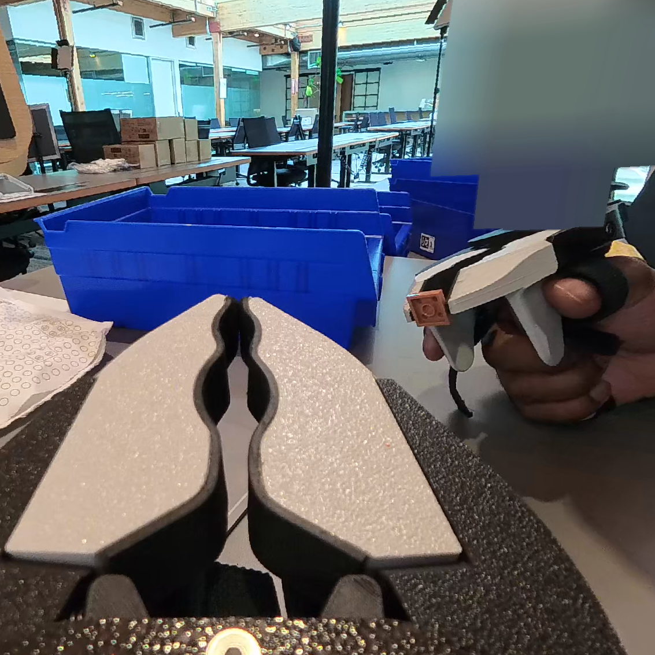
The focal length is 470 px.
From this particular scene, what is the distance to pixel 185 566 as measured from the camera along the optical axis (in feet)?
0.226

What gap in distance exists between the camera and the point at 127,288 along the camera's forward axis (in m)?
0.387

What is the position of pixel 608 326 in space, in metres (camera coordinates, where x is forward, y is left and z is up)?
(0.282, -0.143, -0.001)

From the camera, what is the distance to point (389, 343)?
0.412 meters

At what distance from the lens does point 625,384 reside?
307 mm

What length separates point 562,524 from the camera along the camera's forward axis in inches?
9.50

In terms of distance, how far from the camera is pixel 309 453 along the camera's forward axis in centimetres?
7.8

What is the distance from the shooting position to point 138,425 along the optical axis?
0.253 ft

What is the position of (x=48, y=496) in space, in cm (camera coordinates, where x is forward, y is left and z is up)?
(6.2, 4.2, -2.6)

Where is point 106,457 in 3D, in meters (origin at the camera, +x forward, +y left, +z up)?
(0.070, 0.037, -0.022)

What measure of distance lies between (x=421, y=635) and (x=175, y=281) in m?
0.361

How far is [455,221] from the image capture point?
0.853m

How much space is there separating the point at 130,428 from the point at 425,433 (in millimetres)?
52

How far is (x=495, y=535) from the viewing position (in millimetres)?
71

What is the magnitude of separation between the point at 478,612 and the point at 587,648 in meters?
0.012
